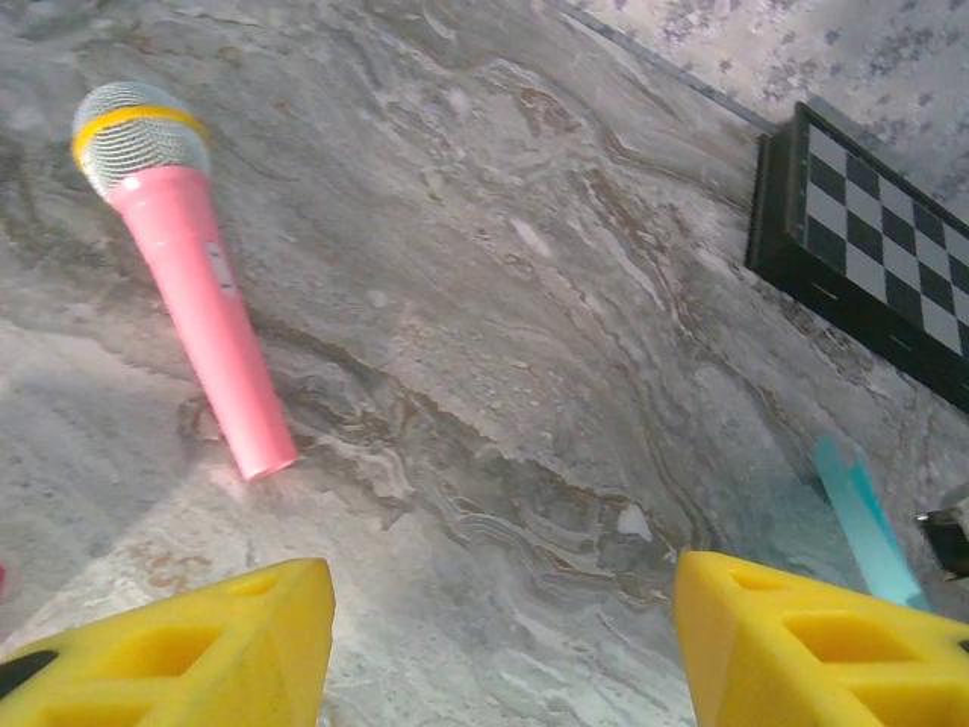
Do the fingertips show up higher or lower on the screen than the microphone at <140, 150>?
Lower

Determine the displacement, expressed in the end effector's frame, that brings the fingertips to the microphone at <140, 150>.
Left: 0.145 m, up: 0.047 m, forward: 0.180 m

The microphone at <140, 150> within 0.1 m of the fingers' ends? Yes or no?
No

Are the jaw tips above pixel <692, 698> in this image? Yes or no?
Yes

